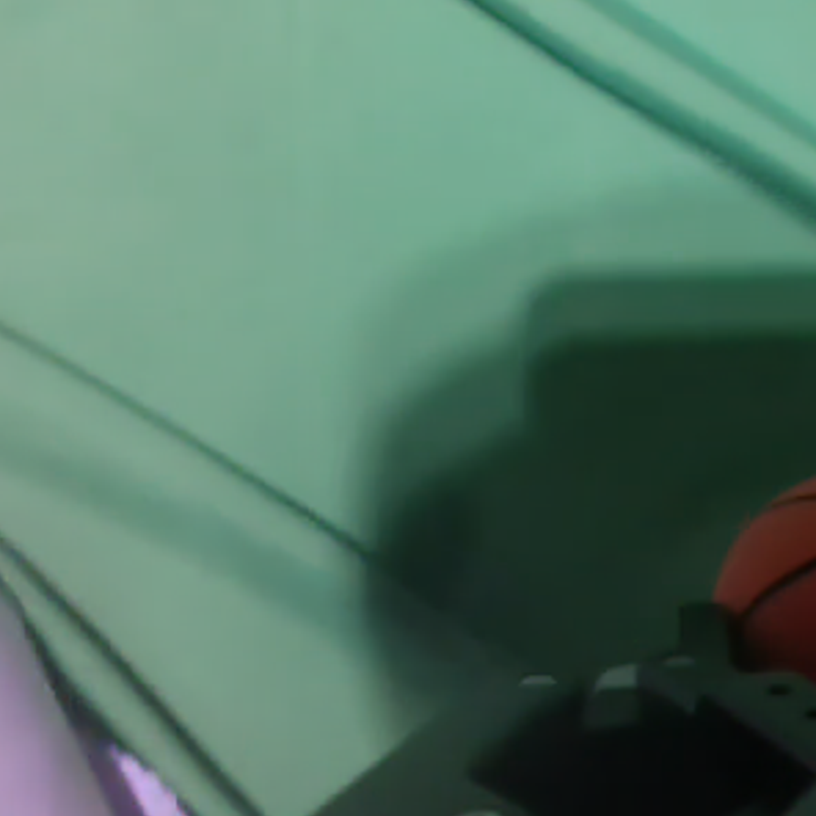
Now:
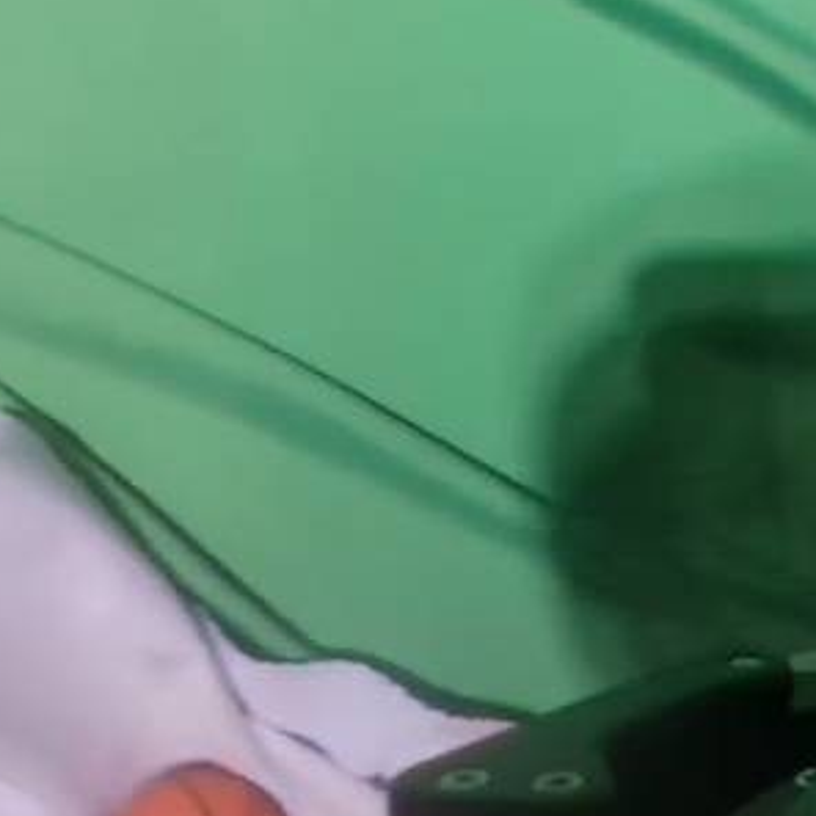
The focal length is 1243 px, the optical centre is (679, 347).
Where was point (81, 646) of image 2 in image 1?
out of view
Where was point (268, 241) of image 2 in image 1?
[323, 389]
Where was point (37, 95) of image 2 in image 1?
[72, 188]
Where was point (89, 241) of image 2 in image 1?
[107, 365]
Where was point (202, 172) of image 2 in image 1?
[257, 301]
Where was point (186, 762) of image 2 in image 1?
out of view
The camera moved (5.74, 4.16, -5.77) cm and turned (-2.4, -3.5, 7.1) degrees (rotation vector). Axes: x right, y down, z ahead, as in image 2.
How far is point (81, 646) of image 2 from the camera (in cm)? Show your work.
Match in image 1: out of view, so can't triangulate
Estimated depth ≈ 37.2 cm
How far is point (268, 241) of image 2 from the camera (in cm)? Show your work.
Match in image 1: (323, 389)
Lens distortion: small
Corrected for the turn = (323, 389) rotated by (2.4, 3.5, -7.1) degrees = (409, 375)
Disparity in x = 409 - 268 = 141 px
Pixels from centre = 409 - 679 = -270 px
Depth = (focal length · move right - pixels from centre · move ahead) / disparity = (1243 · 5.74 - (-270) · (-5.77)) / 141 = (7134.82 - 1557.9) / 141 = 5576.92 / 141 = 39.6 cm
